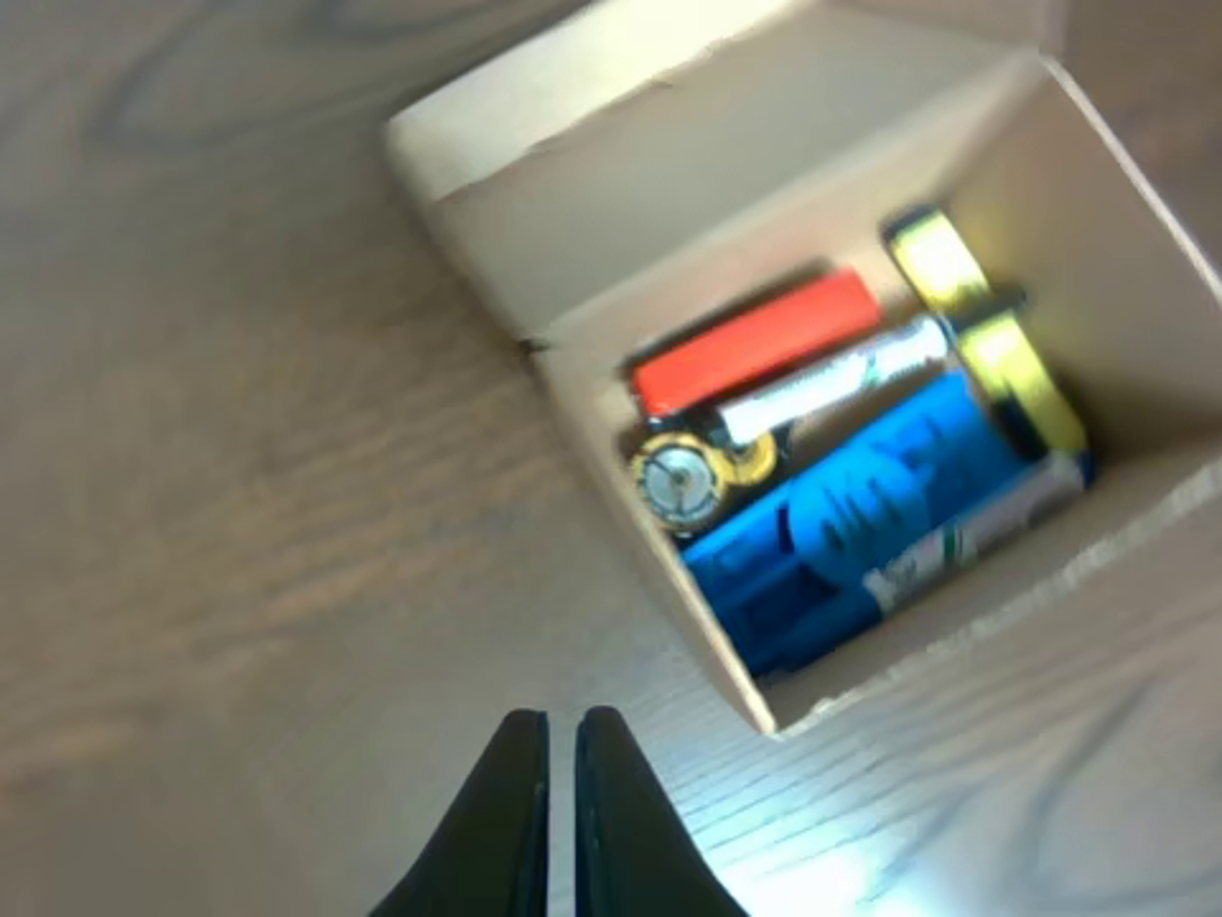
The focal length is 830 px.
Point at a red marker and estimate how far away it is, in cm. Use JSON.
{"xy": [823, 314], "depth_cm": 32.3}
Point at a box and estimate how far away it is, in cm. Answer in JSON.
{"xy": [688, 149], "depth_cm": 30.6}
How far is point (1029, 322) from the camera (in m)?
0.330
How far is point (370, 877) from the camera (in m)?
0.328
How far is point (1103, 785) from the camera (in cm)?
32.1
